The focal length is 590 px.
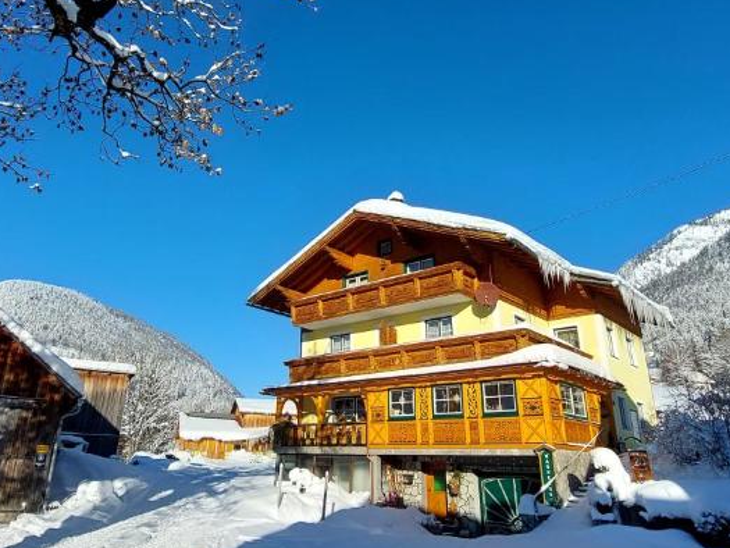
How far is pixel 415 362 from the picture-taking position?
21667 mm

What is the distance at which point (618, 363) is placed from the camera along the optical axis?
79.9ft

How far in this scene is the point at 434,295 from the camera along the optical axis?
22.5 meters

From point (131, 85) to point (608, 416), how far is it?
20123 mm

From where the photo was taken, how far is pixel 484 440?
62.7 ft

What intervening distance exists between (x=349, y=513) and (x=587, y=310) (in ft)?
39.9

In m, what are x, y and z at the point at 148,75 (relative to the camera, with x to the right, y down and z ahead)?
(-2.74, -2.51, 7.07)

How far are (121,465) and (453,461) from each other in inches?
609

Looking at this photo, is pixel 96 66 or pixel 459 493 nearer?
pixel 96 66

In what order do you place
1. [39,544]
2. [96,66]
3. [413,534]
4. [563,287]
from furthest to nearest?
1. [563,287]
2. [413,534]
3. [39,544]
4. [96,66]

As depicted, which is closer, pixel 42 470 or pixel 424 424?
pixel 42 470

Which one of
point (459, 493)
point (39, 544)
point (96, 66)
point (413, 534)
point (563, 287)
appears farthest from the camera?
point (563, 287)

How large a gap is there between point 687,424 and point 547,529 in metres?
11.2

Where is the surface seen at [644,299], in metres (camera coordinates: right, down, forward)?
(11.03, 0.91, 24.47)

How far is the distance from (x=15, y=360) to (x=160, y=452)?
120 ft

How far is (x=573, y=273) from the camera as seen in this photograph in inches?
891

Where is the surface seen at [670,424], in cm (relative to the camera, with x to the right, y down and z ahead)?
(1133, 552, 2341)

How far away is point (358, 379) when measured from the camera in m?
22.2

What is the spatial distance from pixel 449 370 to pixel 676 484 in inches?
354

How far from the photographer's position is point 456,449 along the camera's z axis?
1956 cm

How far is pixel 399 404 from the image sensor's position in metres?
21.6

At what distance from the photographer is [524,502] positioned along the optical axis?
1687 centimetres
